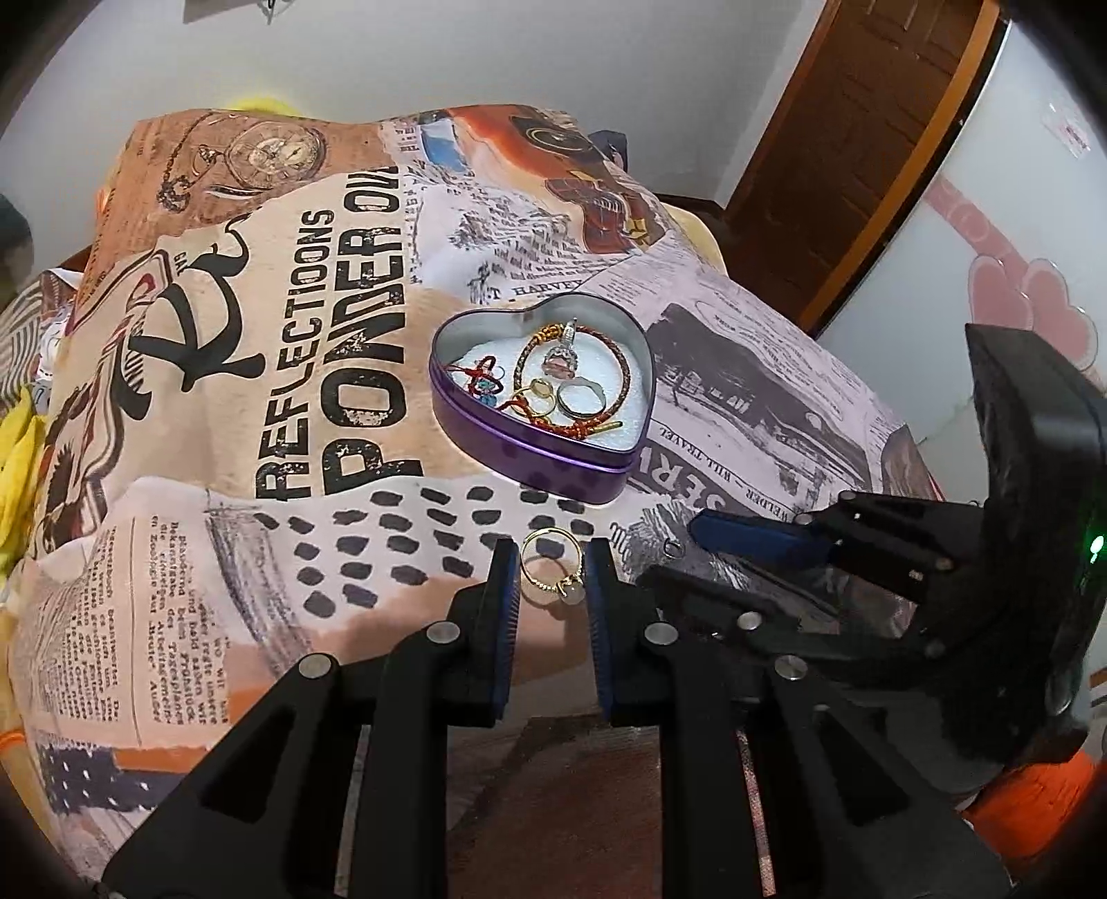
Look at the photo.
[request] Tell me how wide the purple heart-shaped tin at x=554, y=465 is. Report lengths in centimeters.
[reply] That'd be about 9.6cm.
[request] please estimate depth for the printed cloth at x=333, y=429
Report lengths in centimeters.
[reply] It's 16.1cm away.
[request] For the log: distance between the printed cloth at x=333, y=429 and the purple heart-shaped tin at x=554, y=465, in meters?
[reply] It's about 0.094m.
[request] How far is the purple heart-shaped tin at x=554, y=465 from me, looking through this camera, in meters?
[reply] I'd say 0.163m.
